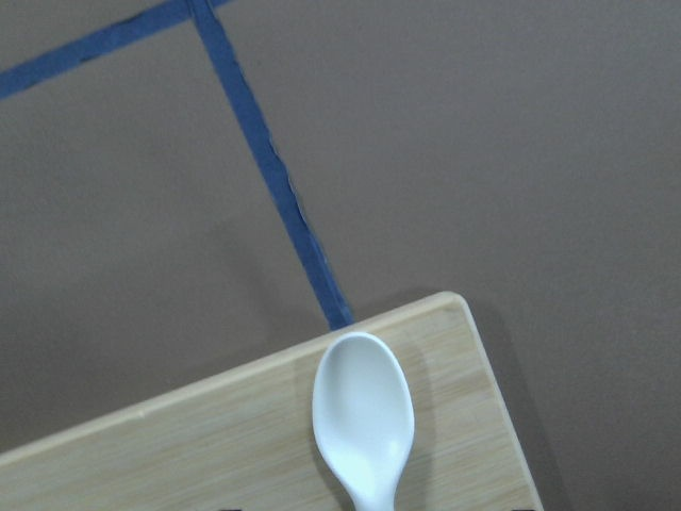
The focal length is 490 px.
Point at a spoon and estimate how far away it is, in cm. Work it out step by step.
Position in the image: (363, 410)
Opposite edges: (313, 421), (413, 421)
Size in the image = 413 - 313 = 100 px
Physical size ≈ 3.3 cm
Depth = focal length · physical size / size in the image = 490 · 3.3 / 100 = 16.2 cm
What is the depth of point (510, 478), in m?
0.171
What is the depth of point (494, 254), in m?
0.189
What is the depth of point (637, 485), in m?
0.188
